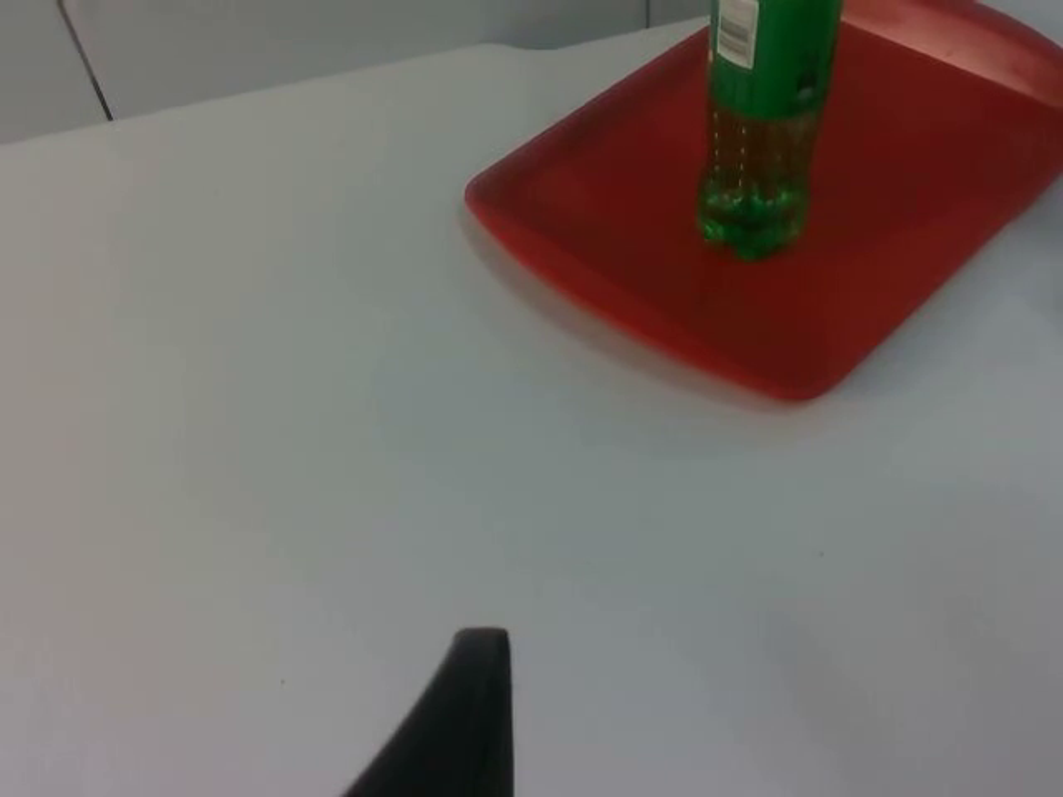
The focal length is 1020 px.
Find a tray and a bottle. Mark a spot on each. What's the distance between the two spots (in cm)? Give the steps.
Tray: at (942, 123), depth ≈ 65.6 cm
Bottle: at (773, 45), depth ≈ 47.5 cm
Offset across the image ≈ 15.0 cm
Depth offset = 65.6 - 47.5 = 18.1 cm
Straight-line distance = √(offset across the image² + depth offset²) = √(15.0² + 18.1²) = 23.5 cm
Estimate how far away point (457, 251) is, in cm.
60.4
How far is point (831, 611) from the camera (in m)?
0.438
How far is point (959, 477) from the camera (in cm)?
48.1
